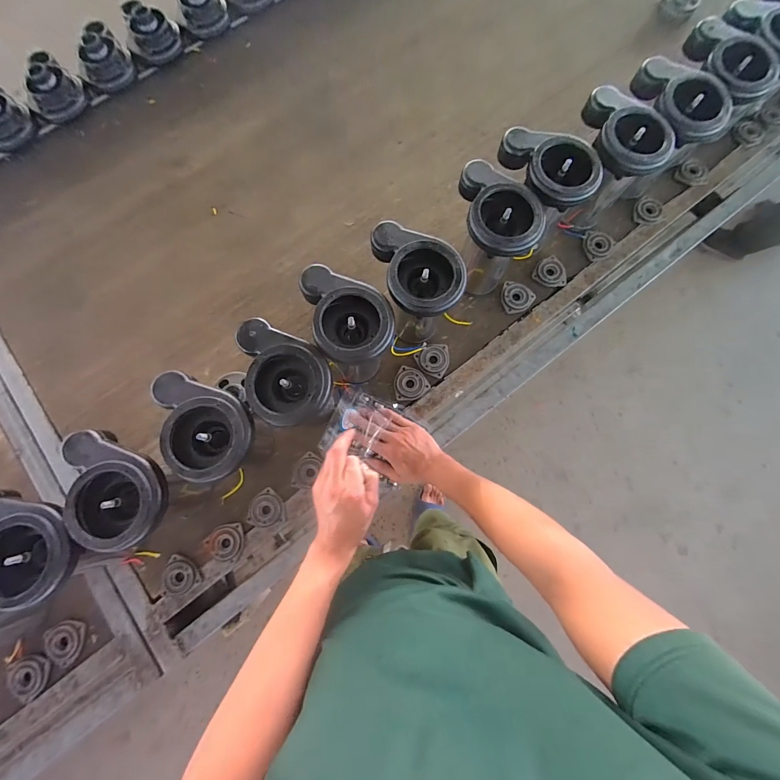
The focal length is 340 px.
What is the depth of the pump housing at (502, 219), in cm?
62.3
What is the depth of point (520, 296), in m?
0.69
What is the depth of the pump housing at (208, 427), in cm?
48.6
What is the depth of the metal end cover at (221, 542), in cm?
61.3
